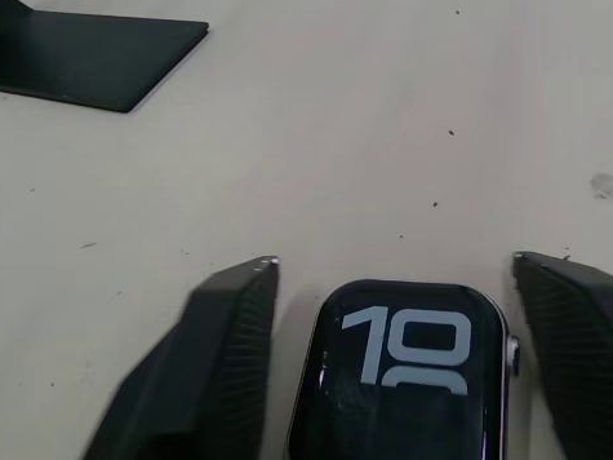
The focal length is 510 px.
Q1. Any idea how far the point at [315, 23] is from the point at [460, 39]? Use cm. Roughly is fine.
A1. Straight-line distance, the point at [315, 23] to the point at [460, 39]: 6 centimeters.

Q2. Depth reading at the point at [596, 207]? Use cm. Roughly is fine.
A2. The camera is separated from the point at [596, 207] by 11 centimeters.

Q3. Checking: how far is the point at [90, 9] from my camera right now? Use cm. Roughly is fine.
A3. Along the camera's viewing axis, the point at [90, 9] is 24 centimeters out.

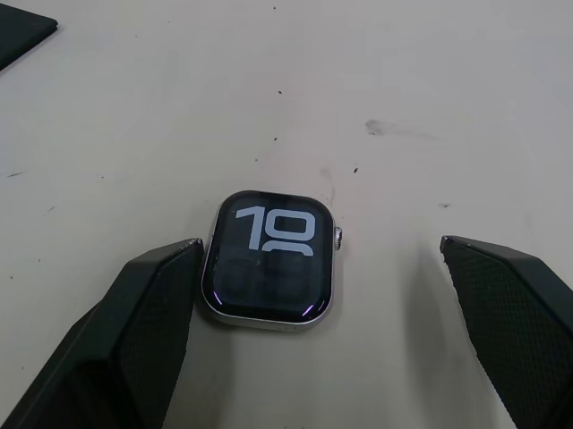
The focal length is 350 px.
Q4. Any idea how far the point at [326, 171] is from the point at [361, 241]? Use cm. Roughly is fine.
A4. Straight-line distance, the point at [326, 171] to the point at [361, 241]: 3 centimeters.

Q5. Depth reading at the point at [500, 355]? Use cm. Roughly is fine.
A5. The camera is separated from the point at [500, 355] by 7 centimeters.

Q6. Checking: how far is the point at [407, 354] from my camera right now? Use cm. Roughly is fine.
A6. Along the camera's viewing axis, the point at [407, 354] is 9 centimeters out.

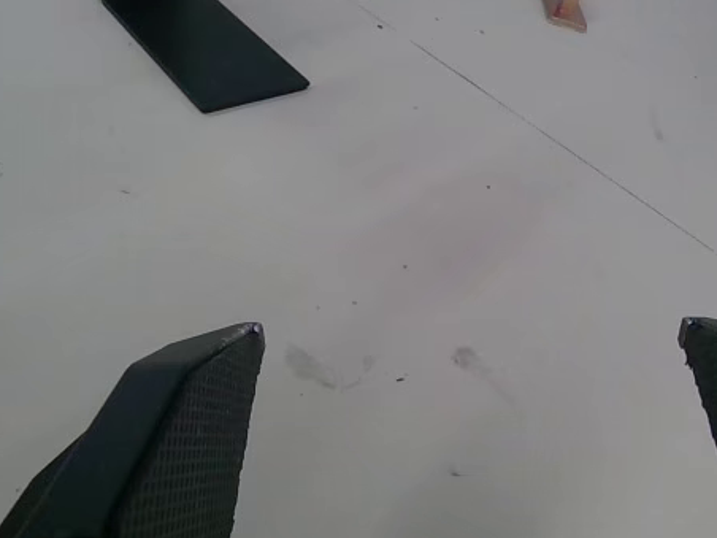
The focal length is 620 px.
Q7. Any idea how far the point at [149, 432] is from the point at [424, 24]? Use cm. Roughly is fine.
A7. Straight-line distance, the point at [149, 432] to the point at [424, 24]: 35 centimeters.

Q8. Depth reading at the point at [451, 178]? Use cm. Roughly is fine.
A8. The camera is separated from the point at [451, 178] by 27 centimeters.

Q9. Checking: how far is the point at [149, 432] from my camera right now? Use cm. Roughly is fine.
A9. Along the camera's viewing axis, the point at [149, 432] is 7 centimeters out.

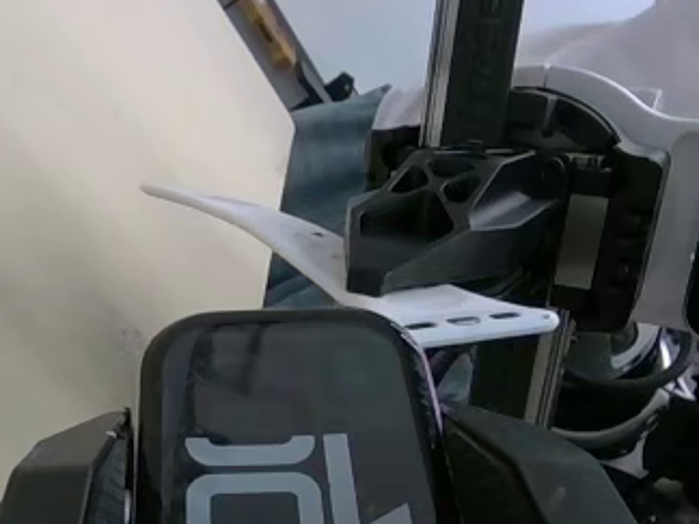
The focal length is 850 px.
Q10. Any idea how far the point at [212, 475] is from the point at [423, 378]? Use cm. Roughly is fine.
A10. Straight-line distance, the point at [212, 475] to the point at [423, 378]: 3 centimeters.

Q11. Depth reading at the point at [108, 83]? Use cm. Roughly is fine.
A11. The camera is separated from the point at [108, 83] by 35 centimeters.

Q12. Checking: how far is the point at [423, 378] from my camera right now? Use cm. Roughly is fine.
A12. Along the camera's viewing axis, the point at [423, 378] is 10 centimeters out.

